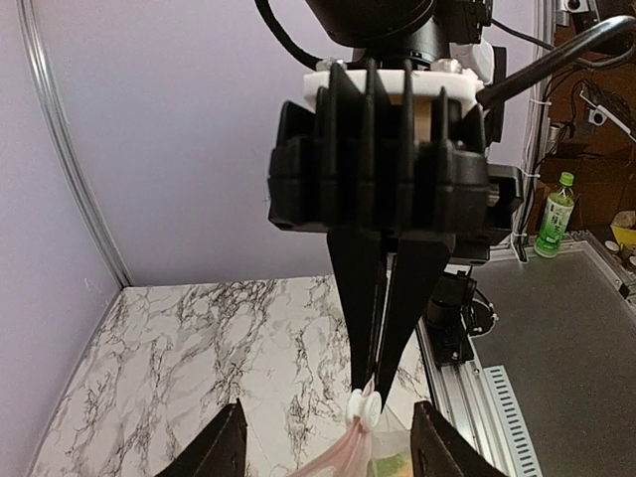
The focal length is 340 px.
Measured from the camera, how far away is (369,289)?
121mm

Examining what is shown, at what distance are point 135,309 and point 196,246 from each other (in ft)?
0.704

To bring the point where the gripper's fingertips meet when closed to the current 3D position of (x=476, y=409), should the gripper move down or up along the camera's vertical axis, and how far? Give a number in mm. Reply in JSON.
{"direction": "down", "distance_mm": 198}

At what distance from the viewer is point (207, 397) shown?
50.5cm

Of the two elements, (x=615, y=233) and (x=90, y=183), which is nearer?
(x=90, y=183)

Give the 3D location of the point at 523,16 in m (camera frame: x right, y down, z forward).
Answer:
(0.369, -0.424, 0.447)

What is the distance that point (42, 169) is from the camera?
532 millimetres

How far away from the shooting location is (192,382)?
53.3 centimetres

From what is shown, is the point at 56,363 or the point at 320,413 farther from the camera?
the point at 56,363

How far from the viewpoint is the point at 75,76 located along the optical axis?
1.671 ft

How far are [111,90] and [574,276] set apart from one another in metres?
1.084

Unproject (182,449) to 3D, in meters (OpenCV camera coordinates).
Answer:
(-0.221, 0.319, 0.425)

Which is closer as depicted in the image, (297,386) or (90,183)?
(297,386)

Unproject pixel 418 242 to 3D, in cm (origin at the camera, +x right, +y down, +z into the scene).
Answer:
(3.3, -0.1, 11.3)

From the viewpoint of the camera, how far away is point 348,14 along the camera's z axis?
110mm

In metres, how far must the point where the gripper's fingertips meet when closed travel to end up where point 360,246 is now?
0.060

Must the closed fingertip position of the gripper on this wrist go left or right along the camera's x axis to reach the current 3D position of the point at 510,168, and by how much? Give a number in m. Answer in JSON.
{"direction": "right", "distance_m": 0.070}

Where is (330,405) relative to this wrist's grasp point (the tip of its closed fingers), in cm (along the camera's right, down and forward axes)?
(0.9, 19.6, 38.8)

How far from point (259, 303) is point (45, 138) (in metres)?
0.615

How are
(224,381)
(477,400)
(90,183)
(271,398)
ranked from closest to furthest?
(477,400), (271,398), (224,381), (90,183)

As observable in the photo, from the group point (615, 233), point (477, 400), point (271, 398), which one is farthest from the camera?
point (615, 233)

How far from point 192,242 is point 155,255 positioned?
0.119 meters

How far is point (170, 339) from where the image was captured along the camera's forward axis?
623 millimetres

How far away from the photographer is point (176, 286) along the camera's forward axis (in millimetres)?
762

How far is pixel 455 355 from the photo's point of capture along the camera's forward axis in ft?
1.675

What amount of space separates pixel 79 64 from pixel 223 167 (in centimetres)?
40.3
